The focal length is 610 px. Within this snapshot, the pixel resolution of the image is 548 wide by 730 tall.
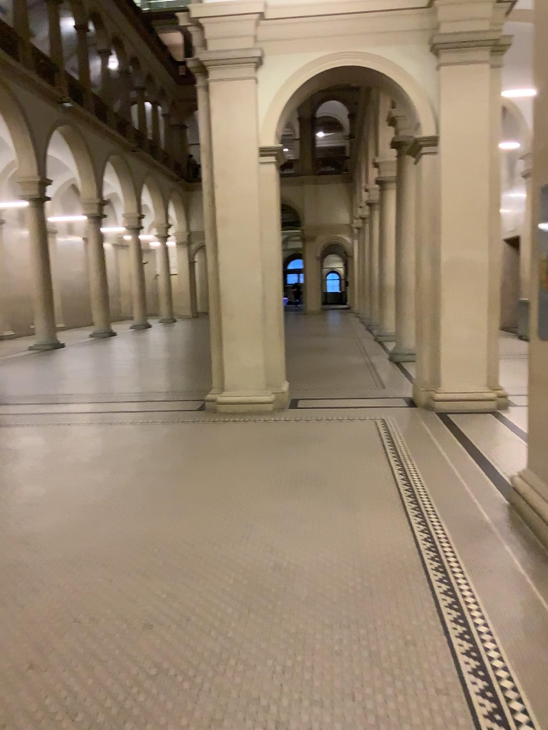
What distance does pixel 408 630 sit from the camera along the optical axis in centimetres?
270

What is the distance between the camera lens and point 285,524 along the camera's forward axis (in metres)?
3.90

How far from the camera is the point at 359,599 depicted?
297 centimetres

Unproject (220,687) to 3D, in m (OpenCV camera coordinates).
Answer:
(-0.21, 1.28, 2.36)

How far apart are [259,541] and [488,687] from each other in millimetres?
1630

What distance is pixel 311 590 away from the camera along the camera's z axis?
10.1 feet

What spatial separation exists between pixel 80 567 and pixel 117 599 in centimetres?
47

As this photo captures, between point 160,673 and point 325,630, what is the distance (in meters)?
0.74

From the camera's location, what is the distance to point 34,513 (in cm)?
422

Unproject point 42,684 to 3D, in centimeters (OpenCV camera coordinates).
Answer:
(-90, 129, 238)

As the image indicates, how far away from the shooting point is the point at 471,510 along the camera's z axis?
4.05 meters

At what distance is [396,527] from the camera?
3803 millimetres

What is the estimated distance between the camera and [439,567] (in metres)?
3.27

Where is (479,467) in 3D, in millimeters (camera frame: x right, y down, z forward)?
(1647, 883, 4832)

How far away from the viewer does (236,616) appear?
285 centimetres
